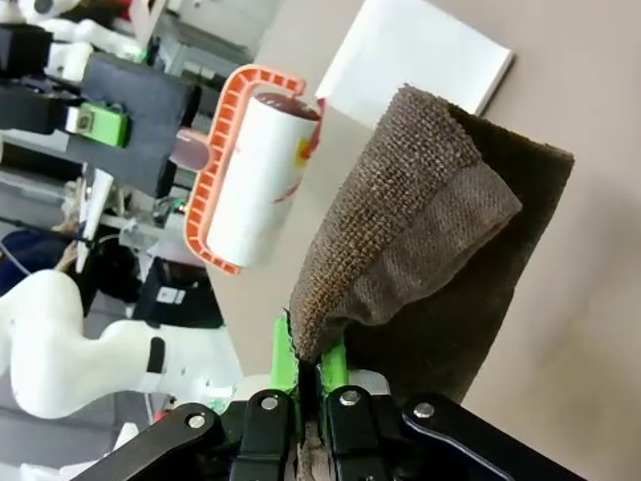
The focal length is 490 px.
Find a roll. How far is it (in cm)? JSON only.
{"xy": [271, 152], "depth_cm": 28.2}
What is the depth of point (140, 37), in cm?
189.4
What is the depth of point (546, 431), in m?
0.236
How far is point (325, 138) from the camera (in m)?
0.520
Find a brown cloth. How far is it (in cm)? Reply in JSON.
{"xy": [425, 243], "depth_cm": 11.8}
